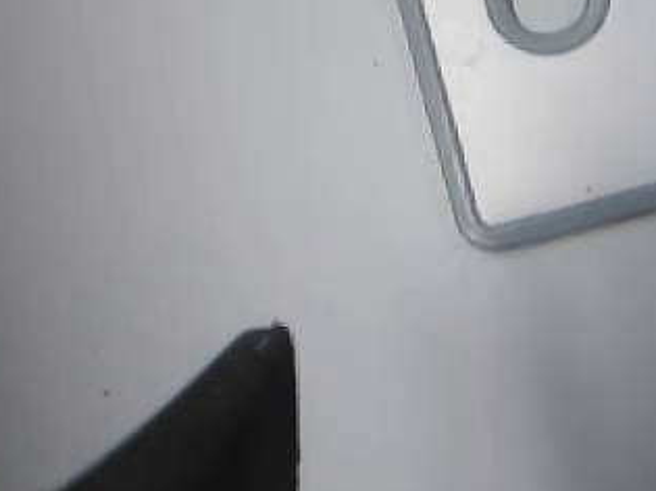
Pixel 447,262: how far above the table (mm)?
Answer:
About 0mm
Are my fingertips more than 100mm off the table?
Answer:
Yes
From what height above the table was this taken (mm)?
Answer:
About 319mm
